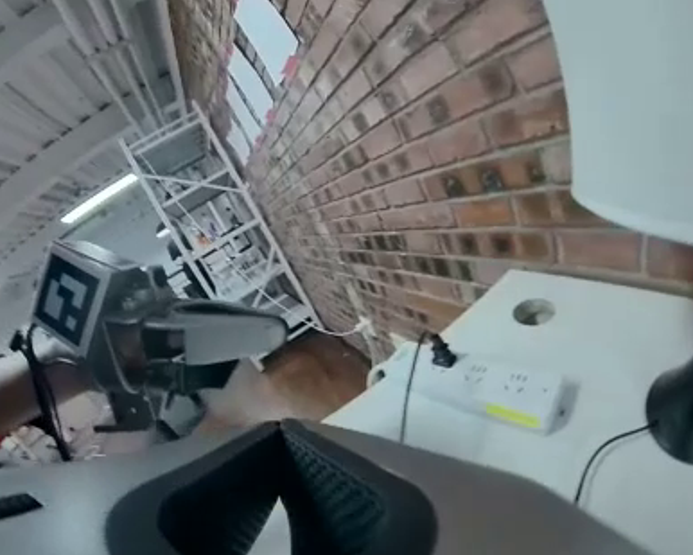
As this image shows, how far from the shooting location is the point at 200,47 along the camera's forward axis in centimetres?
93.4

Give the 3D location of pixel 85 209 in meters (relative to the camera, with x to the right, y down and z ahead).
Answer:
(-3.272, -0.908, 2.414)

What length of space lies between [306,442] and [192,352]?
0.356ft

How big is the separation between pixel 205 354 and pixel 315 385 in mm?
1507

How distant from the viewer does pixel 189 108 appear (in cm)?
191.4

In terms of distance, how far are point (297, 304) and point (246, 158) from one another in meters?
1.30

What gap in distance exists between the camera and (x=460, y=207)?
0.48 meters

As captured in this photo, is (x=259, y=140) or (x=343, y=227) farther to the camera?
(x=259, y=140)

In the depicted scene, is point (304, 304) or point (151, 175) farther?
point (304, 304)

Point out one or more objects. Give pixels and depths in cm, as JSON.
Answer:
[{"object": "strip", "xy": [491, 390], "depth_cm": 24.4}]

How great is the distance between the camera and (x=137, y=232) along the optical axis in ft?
9.51

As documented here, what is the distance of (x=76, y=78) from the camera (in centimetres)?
121.8

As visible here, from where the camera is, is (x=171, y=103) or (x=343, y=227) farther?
(x=171, y=103)

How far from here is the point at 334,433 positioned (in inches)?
3.80

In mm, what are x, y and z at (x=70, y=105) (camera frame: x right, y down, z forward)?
(-2380, -1621, 1404)

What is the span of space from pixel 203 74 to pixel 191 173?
132.2 centimetres

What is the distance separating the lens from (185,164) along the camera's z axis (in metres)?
2.09

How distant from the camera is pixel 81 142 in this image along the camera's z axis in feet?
5.74
